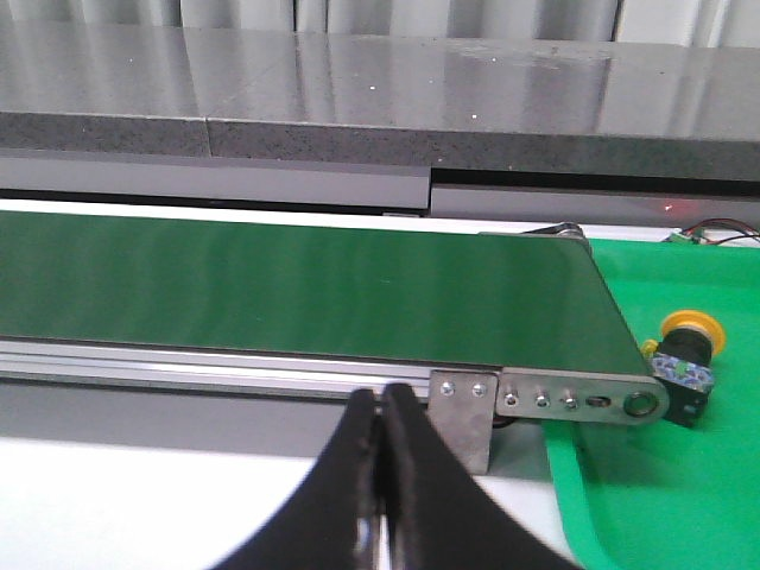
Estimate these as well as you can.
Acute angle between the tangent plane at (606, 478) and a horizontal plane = 2 degrees
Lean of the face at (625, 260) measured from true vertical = 15 degrees
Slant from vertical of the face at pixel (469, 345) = 88 degrees
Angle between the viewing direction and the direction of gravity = 58 degrees
